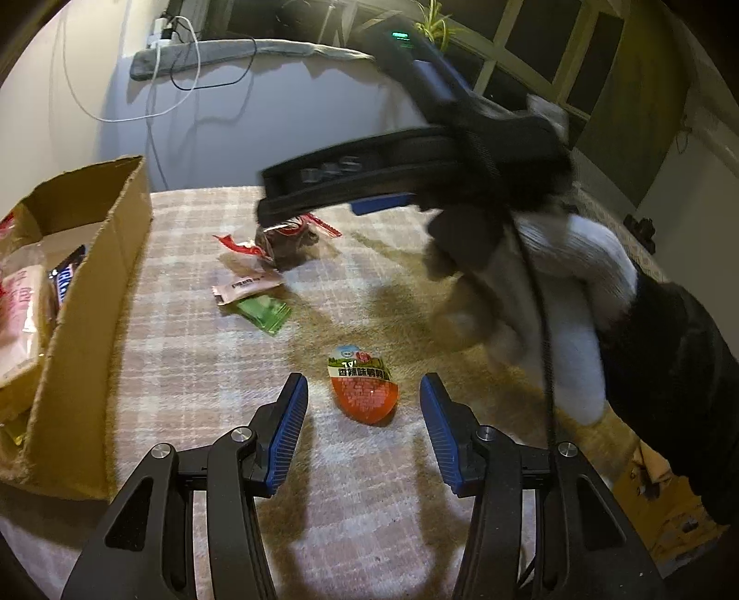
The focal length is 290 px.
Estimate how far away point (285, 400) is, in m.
0.097
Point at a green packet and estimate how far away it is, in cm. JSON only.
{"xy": [265, 311], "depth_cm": 17.4}
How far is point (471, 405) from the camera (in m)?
0.168
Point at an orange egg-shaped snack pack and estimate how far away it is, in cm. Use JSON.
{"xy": [365, 390], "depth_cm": 14.2}
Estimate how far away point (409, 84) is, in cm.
9.2
